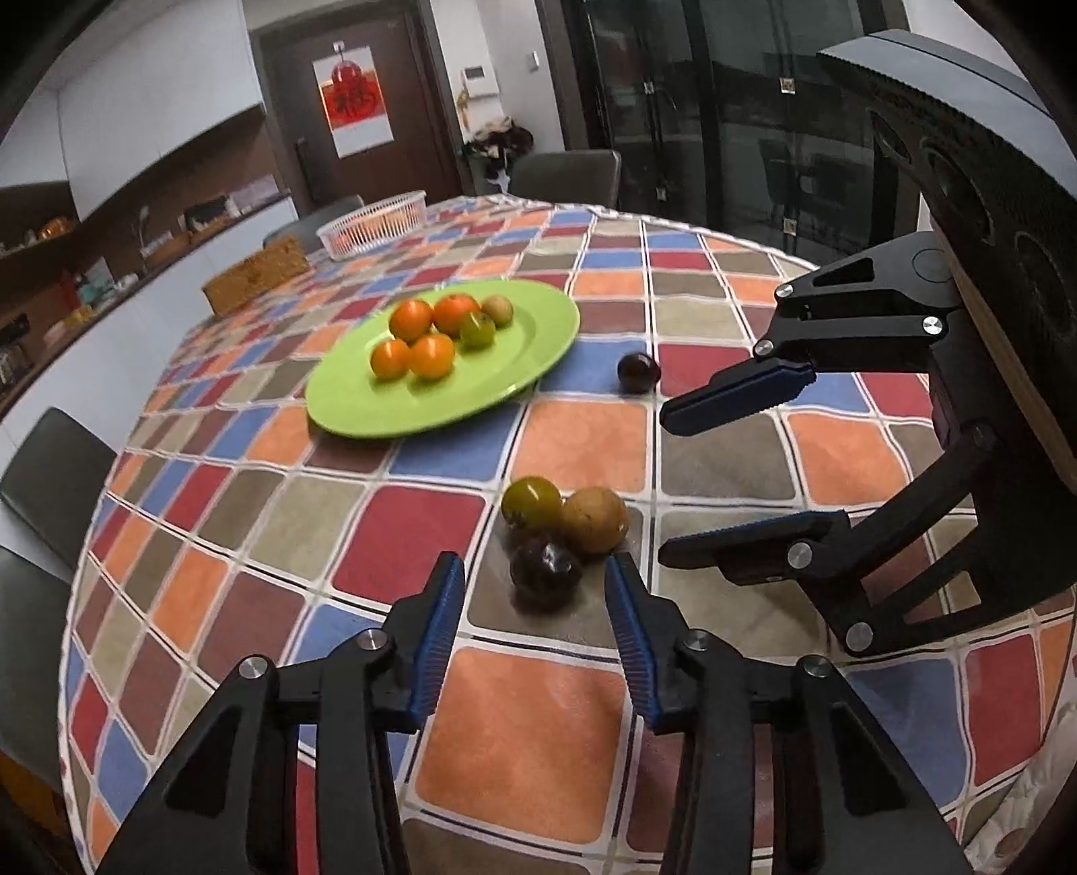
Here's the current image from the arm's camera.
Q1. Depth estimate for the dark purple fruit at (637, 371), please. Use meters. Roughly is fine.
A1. 0.23 m from the camera.

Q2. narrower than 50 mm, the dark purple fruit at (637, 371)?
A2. yes

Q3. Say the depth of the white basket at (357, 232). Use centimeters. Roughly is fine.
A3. Depth: 71 cm.

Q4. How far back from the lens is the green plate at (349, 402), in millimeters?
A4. 276 mm, roughly.

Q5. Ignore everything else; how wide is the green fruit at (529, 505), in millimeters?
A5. roughly 25 mm

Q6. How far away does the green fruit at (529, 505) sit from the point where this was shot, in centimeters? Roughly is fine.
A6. 17 cm from the camera.

